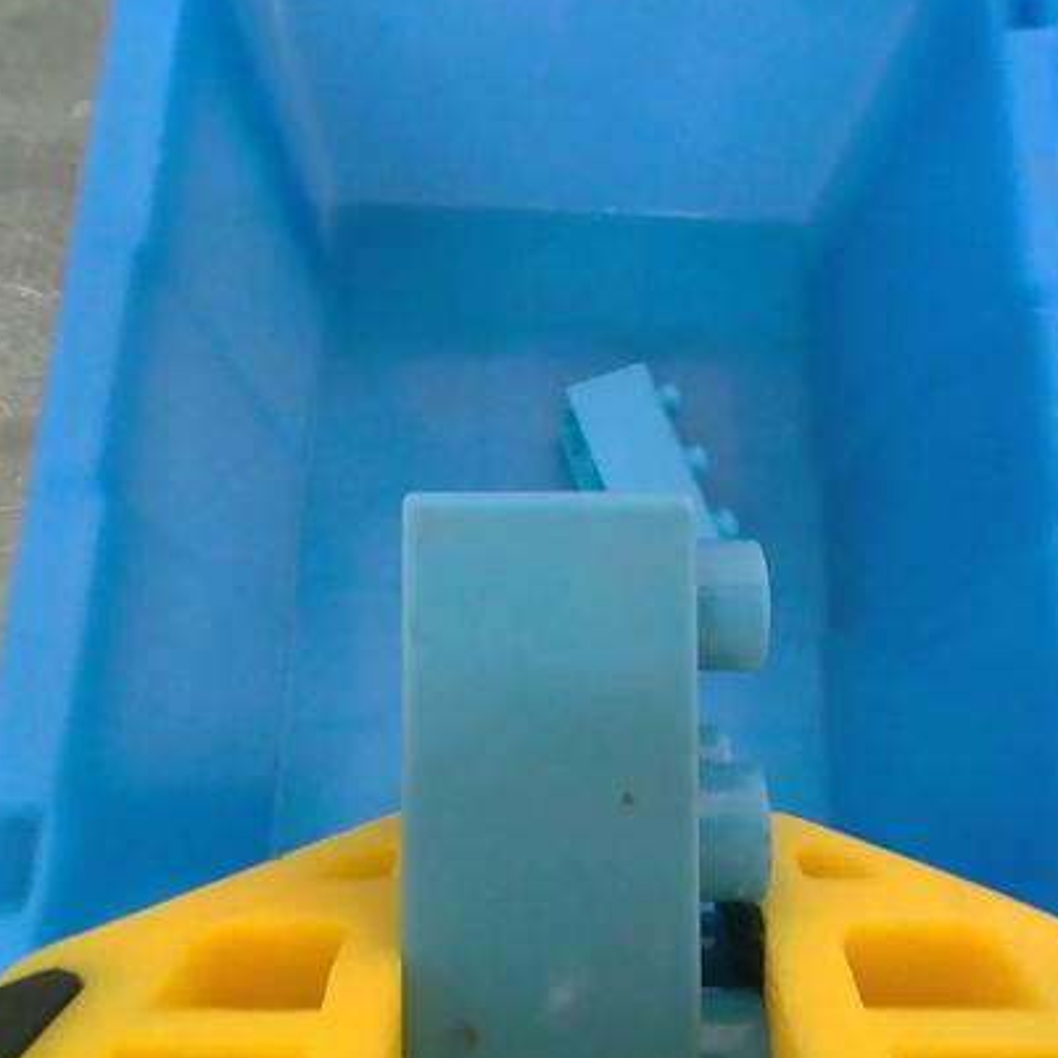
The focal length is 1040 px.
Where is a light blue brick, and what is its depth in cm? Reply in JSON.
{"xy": [547, 798], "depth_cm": 6.8}
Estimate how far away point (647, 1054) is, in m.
0.068
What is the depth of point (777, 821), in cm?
8.7
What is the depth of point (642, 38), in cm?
21.0
